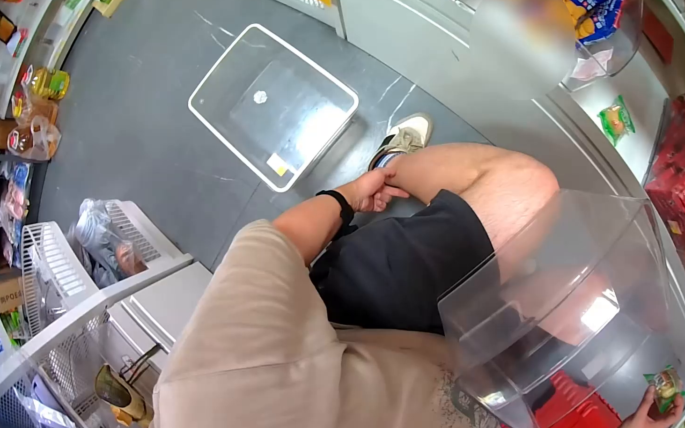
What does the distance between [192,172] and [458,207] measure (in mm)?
843

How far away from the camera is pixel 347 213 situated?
511mm

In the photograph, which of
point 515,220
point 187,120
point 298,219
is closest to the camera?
point 515,220

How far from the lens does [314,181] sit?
84.6cm

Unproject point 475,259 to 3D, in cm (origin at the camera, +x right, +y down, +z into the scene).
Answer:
(16.6, 6.0, 33.3)

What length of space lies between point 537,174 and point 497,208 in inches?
3.27

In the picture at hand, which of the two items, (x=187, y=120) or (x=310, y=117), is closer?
(x=310, y=117)

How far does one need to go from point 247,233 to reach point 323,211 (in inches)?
6.06

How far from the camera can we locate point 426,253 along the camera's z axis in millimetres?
366

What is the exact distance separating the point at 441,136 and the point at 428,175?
38.1cm

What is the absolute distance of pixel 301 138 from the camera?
80.0 cm

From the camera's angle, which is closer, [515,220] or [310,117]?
[515,220]

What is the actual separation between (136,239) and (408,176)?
868 mm

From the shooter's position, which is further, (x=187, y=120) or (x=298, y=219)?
(x=187, y=120)

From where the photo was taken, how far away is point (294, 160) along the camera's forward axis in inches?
32.11

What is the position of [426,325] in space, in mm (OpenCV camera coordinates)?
(108, 150, 353)

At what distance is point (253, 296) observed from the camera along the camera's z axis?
215 millimetres

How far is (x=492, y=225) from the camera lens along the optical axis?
1.076ft

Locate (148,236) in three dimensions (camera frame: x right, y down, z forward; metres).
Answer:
(-0.653, 0.080, 0.801)

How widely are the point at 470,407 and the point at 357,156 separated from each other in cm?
71.3

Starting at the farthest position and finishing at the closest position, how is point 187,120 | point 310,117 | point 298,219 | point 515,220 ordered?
point 187,120
point 310,117
point 298,219
point 515,220

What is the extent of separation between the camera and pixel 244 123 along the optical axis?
809 mm

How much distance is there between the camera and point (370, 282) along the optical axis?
1.272ft
